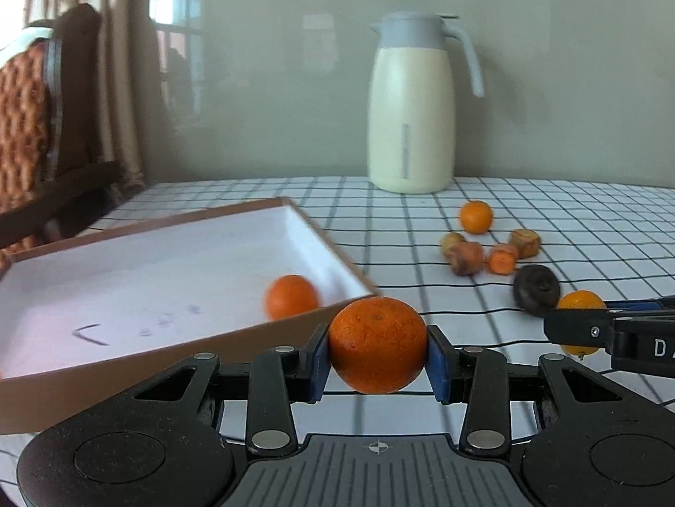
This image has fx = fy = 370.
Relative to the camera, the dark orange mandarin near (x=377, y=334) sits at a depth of 0.125 m.
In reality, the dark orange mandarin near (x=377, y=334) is 0.035 m wide.
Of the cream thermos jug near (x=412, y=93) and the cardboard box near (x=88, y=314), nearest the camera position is the cardboard box.
